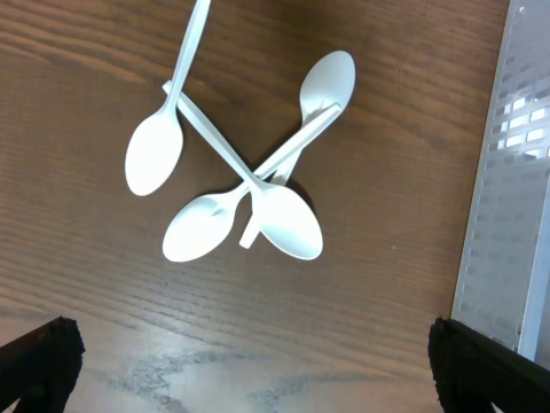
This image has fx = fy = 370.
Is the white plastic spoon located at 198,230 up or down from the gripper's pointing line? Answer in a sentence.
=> To aim directly at the white plastic spoon located at 198,230, the end effector must shift, in its own frame, down.
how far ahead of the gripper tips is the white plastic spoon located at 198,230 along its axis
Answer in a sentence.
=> Ignoring sideways offset, the white plastic spoon located at 198,230 is ahead of the fingertips along the tool axis by 166 mm.
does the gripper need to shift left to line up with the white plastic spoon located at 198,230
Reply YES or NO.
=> YES
